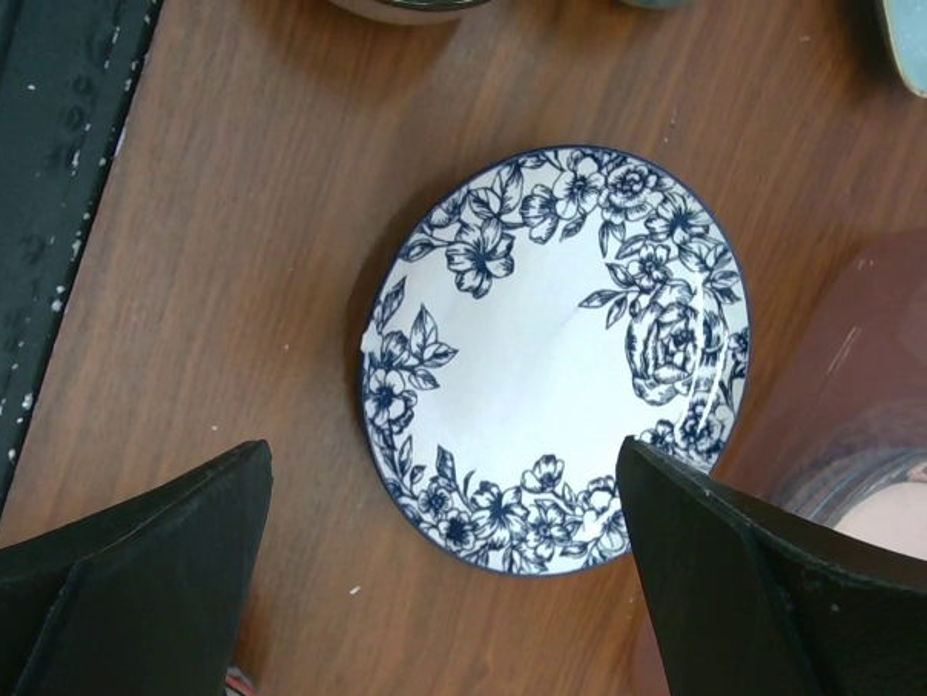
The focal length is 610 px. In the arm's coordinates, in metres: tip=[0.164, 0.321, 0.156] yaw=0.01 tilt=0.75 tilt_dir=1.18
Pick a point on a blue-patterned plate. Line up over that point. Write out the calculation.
Blue-patterned plate: pixel (560, 314)
Going straight down, the gripper lands at: (340, 358)
Offset right in the image ≈ 0.110 m
Offset up in the image ≈ 0.018 m
Image right, in the arm's axes = (cos(yaw), sin(yaw)) = (cos(0.01), sin(0.01)) = (1.000, 0.010)
Image up, in the arm's axes = (-sin(yaw), cos(yaw)) = (-0.010, 1.000)
Move = offset right × image right + offset up × image up = 0.110 × (1.000, 0.010) + 0.018 × (-0.010, 1.000) = (0.110, 0.019) m
Target = tip + move = (0.164, 0.321) + (0.110, 0.019) = (0.274, 0.340) m
Distance to move = √(0.110² + 0.019²) = 0.112 m
Lined up before moving (within 0.02 m)? 0.112 ≥ 0.02, so no
